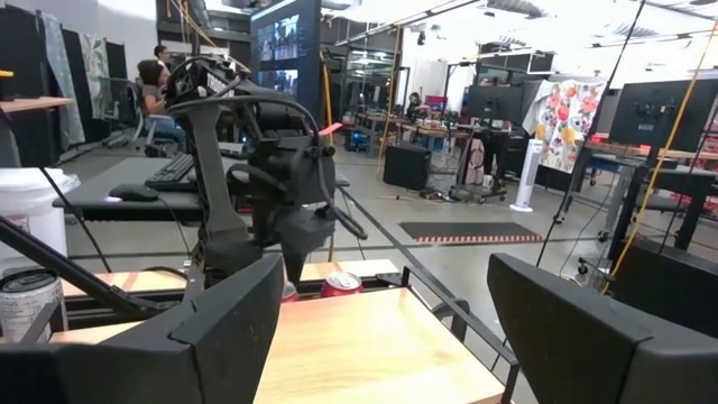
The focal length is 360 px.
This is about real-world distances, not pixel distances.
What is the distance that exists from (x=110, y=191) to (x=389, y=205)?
324.1cm

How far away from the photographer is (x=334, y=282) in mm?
546

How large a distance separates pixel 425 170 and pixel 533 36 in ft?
8.077

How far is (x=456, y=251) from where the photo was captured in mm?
3050

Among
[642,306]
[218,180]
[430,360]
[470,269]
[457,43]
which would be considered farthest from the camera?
[457,43]

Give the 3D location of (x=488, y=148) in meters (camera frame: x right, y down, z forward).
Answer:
(1.686, -0.698, 4.562)

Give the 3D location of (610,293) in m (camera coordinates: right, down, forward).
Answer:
(1.493, 0.523, 2.088)

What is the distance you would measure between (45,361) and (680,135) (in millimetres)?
2824

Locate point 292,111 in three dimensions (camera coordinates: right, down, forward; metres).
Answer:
(-0.083, -0.121, 0.475)

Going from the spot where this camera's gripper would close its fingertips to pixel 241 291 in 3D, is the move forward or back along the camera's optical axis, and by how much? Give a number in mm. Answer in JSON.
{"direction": "back", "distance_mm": 30}

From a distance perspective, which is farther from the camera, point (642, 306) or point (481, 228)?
point (481, 228)

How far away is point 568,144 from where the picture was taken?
5.010 m

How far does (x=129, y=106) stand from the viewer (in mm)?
5276

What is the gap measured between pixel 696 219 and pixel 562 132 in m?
3.083

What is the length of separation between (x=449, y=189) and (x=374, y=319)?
4.421 meters

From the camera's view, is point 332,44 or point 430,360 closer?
point 430,360

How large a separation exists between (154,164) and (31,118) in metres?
3.166

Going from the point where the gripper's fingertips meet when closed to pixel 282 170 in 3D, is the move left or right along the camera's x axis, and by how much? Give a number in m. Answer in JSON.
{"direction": "left", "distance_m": 0.096}

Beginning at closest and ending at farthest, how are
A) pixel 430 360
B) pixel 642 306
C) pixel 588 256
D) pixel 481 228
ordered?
pixel 430 360 < pixel 642 306 < pixel 588 256 < pixel 481 228

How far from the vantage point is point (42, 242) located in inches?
20.91

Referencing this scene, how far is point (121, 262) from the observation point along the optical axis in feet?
7.979

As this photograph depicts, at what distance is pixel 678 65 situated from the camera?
4438mm

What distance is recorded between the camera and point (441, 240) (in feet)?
10.665

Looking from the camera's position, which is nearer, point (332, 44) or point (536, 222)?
point (536, 222)

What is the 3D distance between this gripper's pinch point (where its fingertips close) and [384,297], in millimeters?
380

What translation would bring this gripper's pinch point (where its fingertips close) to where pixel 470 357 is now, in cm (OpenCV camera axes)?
(11.1, 14.4, 27.0)

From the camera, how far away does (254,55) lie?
4.358 ft
